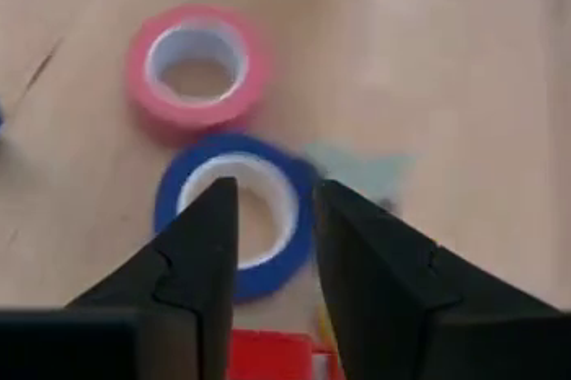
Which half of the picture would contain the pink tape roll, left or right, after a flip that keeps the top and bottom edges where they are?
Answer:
right
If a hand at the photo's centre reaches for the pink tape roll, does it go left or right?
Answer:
left
